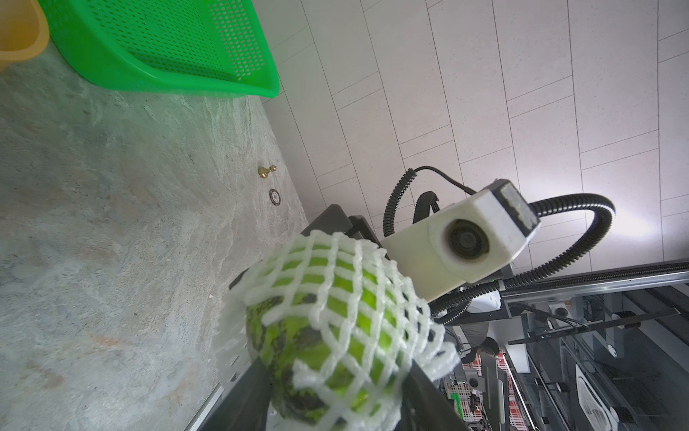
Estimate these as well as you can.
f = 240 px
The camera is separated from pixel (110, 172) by 0.28 metres.
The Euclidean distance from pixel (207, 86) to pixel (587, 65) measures 0.69 metres.
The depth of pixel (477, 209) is 0.12 metres.
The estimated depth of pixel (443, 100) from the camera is 0.56 metres.
